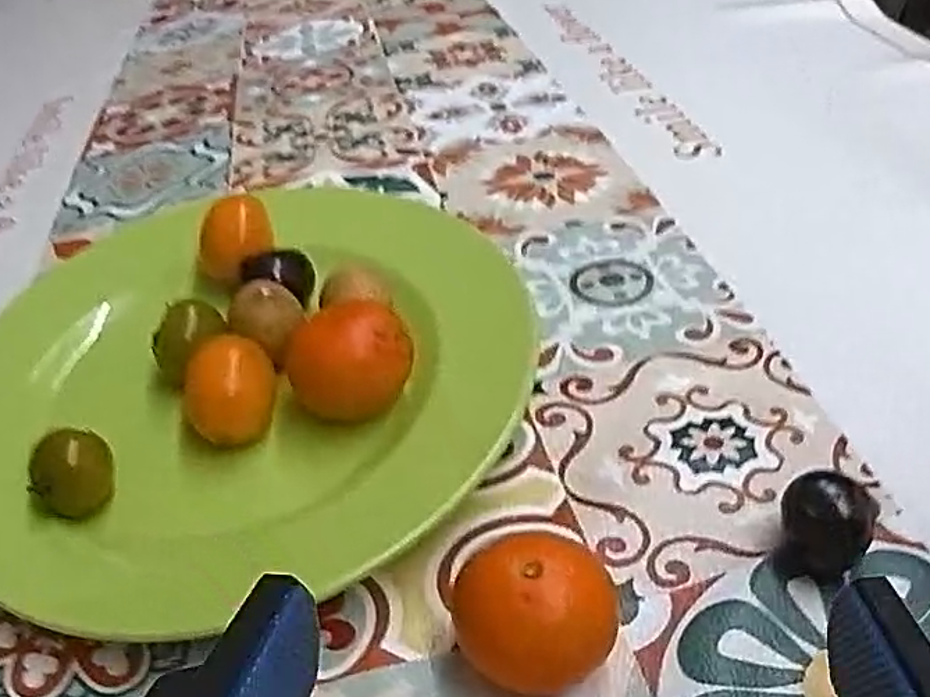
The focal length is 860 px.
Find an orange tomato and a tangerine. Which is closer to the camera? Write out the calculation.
Orange tomato: pixel (531, 597), depth ≈ 18.6 cm
Tangerine: pixel (231, 377), depth ≈ 24.8 cm
Depths: 18.6 < 24.8
Closer: orange tomato
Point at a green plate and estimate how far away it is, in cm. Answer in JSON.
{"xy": [316, 502], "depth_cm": 23.7}
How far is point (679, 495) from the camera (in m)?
0.248
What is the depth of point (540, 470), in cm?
25.7
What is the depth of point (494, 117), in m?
0.452
